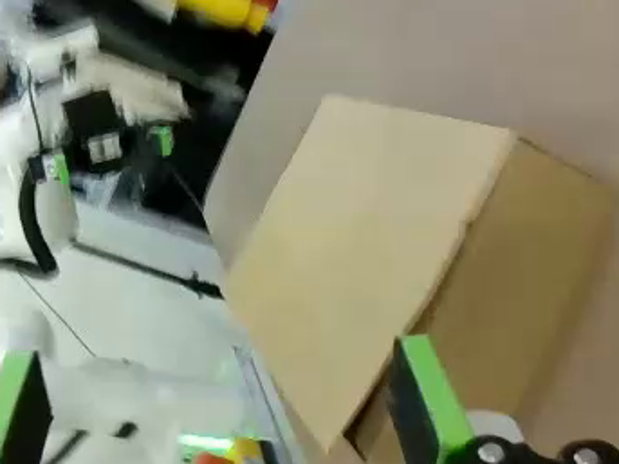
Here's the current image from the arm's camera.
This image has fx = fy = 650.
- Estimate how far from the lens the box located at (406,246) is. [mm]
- Depth: 358 millimeters.
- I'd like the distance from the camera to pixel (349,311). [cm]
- Estimated at 38.6 centimeters.
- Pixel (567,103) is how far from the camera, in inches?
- About 15.4 inches from the camera.
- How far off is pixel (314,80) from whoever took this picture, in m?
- Depth: 0.779 meters.
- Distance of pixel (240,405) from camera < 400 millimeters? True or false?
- False.
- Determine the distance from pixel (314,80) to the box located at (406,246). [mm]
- approx 464 millimeters
